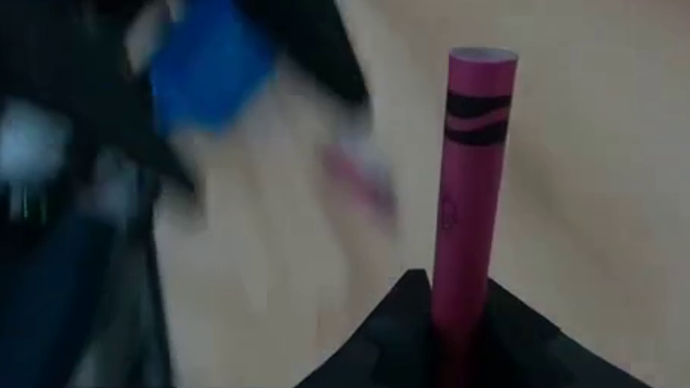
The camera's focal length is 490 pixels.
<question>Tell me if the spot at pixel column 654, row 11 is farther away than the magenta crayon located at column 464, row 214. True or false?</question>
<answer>True.</answer>
